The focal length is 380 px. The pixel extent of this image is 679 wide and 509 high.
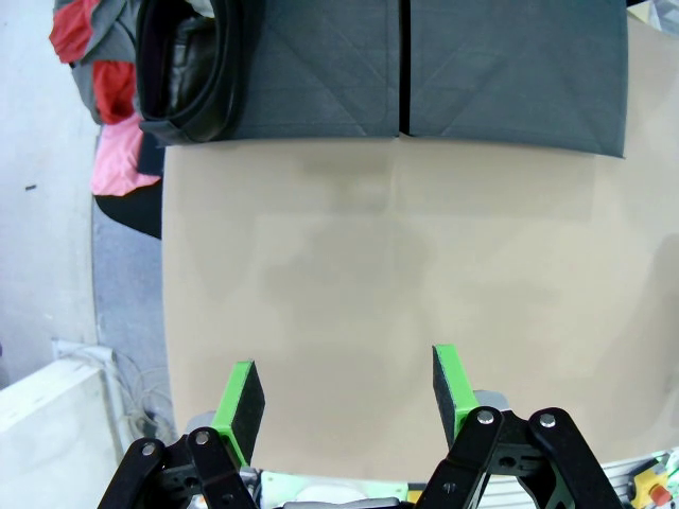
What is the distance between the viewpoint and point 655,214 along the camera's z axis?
351 mm

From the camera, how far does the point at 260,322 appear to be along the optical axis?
39.8cm

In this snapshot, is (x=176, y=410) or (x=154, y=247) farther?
(x=154, y=247)

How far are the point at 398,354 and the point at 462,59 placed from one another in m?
0.291

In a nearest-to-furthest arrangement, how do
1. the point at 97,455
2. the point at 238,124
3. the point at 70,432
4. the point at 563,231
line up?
the point at 238,124 → the point at 563,231 → the point at 70,432 → the point at 97,455

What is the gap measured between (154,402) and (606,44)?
174.5 centimetres

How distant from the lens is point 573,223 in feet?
1.186

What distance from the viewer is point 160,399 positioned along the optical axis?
140.7cm

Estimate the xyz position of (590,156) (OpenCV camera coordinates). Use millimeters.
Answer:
(272, -114, 350)

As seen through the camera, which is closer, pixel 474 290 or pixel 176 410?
pixel 474 290

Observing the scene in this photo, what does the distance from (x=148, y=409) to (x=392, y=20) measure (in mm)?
1669

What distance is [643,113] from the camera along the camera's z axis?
335mm

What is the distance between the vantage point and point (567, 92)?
279 mm

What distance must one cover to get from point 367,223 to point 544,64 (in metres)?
0.228

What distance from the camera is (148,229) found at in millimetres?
877

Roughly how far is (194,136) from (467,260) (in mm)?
277

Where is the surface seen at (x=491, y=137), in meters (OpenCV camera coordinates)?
(0.127, -0.104, 0.299)

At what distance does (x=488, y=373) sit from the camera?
0.389 metres

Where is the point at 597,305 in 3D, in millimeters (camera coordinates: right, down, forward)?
(292, 52, 371)

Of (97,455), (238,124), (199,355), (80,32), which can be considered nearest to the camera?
(238,124)

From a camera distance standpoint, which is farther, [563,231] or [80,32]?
[80,32]

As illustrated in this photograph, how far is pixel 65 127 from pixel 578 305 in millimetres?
1818

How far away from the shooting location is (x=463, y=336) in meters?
0.385
